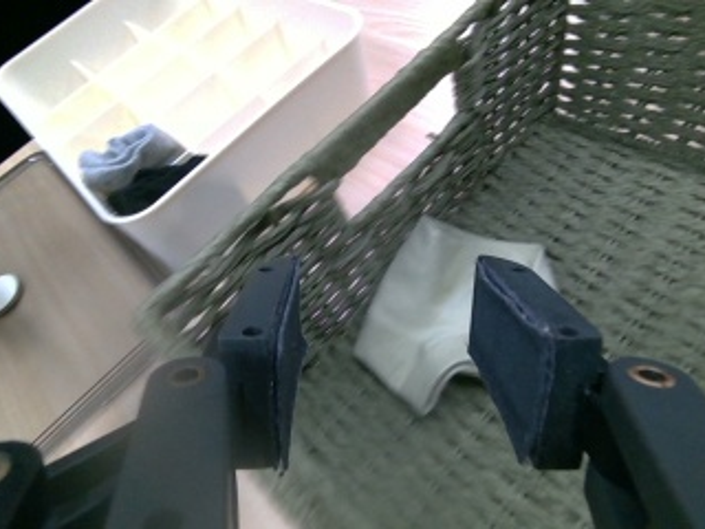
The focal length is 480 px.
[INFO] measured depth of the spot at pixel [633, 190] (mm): 261
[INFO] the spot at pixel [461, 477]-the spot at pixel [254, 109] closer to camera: spot at pixel [461, 477]
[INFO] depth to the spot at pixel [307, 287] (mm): 213
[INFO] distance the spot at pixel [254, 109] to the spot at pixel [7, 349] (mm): 248
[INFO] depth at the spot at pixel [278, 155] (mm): 294
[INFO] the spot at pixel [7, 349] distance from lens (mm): 331
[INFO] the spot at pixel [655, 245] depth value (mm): 242
